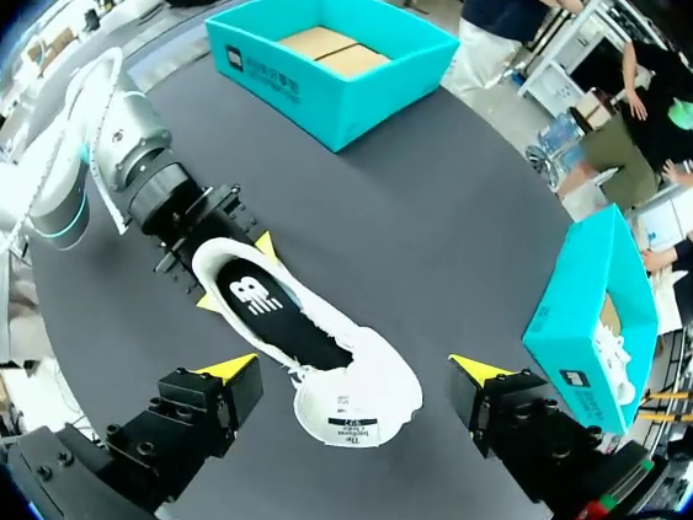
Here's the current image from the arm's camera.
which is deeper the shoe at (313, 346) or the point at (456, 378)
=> shoe at (313, 346)
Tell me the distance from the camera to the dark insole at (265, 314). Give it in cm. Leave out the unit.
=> 26.8
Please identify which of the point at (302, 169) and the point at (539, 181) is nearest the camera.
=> point at (302, 169)
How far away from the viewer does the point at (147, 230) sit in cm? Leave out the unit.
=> 17.4
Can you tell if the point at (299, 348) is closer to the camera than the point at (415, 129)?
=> yes
